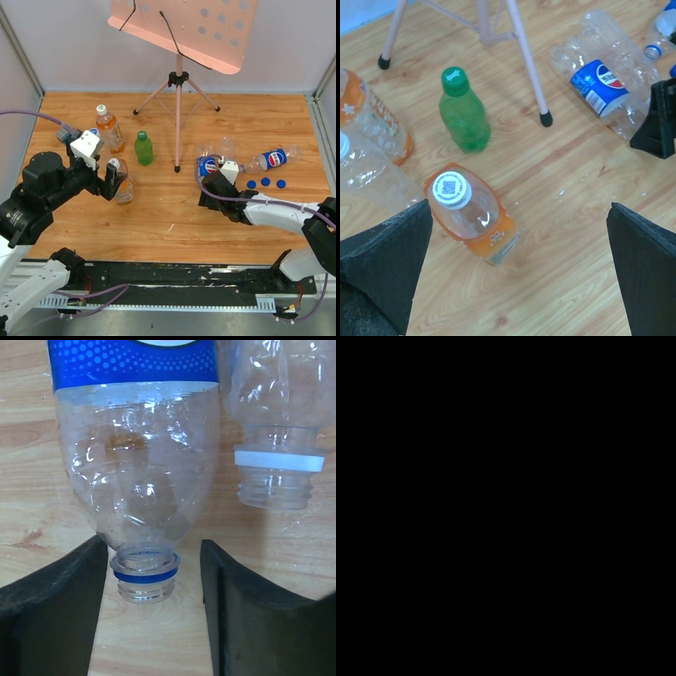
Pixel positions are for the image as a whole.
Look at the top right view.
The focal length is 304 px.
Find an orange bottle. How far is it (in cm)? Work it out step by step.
Location: (472, 220)
Edges: (450, 235), (493, 190)
Span in the image = sqrt((493 - 450)**2 + (235 - 190)**2) = 62 px
Real span ~ 6.1 cm
Depth = focal length * real span / span in the image = 304 * 6.1 / 62 = 29.9 cm
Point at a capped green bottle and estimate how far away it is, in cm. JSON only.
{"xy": [464, 115], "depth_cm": 38.9}
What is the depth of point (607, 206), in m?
0.453
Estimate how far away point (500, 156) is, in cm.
48.4
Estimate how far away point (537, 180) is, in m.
0.469
